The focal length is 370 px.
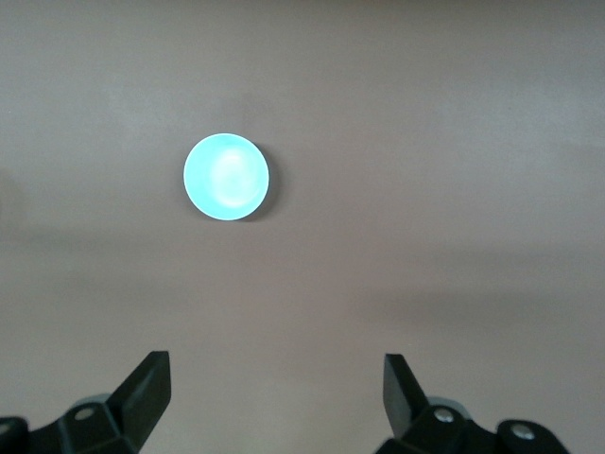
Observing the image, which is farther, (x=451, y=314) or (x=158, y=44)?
(x=451, y=314)

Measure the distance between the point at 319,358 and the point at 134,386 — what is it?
1.656ft

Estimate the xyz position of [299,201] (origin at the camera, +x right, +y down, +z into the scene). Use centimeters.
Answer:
(-0.9, -4.0, 55.3)

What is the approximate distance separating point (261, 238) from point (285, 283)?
80mm

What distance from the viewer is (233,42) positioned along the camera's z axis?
51.9 centimetres

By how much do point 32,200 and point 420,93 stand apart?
61.2 centimetres

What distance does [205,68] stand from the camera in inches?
20.70

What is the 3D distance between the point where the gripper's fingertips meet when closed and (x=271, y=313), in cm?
42.9

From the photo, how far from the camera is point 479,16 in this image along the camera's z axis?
502mm

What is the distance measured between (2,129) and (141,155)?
216mm

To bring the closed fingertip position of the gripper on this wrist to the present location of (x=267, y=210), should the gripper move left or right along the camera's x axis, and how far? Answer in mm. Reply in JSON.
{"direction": "left", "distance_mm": 47}

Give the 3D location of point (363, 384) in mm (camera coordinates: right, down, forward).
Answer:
(96, 256, 598)

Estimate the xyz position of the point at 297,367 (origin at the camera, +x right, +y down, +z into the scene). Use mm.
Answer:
(-12, 227, 597)

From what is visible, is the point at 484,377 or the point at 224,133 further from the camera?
the point at 484,377

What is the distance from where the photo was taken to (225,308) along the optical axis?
0.585 meters

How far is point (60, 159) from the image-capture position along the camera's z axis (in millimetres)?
555

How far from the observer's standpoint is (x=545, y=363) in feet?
1.902

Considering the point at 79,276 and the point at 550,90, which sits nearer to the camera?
the point at 550,90

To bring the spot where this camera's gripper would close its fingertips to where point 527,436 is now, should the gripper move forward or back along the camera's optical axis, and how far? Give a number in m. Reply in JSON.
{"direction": "back", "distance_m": 0.071}

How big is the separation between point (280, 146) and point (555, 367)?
1.830 feet

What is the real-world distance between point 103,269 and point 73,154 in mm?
183

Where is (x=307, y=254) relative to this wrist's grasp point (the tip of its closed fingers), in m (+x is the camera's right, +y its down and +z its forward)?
(0.015, -0.019, 0.402)

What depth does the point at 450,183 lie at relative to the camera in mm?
540

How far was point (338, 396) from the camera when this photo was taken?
603 mm

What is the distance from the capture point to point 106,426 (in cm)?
10.2
